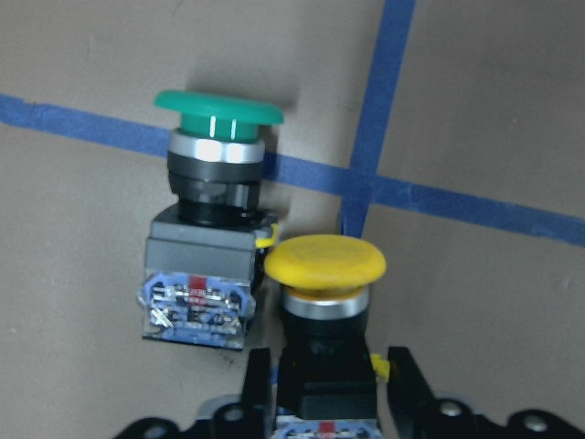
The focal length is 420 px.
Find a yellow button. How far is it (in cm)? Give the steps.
Location: (315, 262)
Edge pixels: (265, 263), (385, 263)
Apparent size = 385 − 265 = 120 px
Real size ≈ 3.7 cm
Depth = focal length × real size ÷ apparent size = 420 × 3.7 ÷ 120 = 12.9 cm
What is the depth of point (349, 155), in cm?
15.0
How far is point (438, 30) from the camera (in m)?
0.141
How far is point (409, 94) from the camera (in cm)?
14.5
